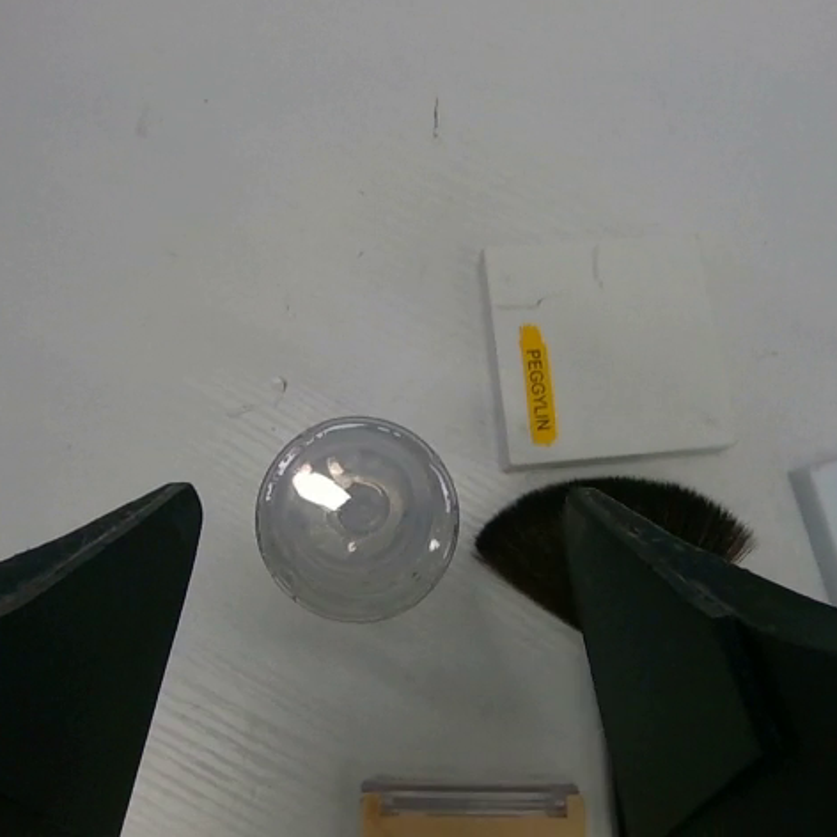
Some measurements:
With respect to the fingers, the yellow label is located on the right.
Measured along the approach axis, the fingertips are short of the yellow label by 0.071 m.
